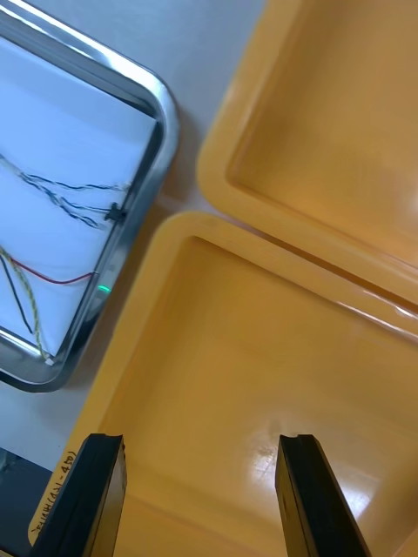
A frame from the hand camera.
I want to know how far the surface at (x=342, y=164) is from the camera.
24.3 cm
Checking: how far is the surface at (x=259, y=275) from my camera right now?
26.8 cm
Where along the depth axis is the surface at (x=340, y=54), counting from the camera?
22.5 cm
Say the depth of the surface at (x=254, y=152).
24.5 cm
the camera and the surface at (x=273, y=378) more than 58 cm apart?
Nope
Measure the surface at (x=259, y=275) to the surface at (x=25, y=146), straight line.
20.1 cm
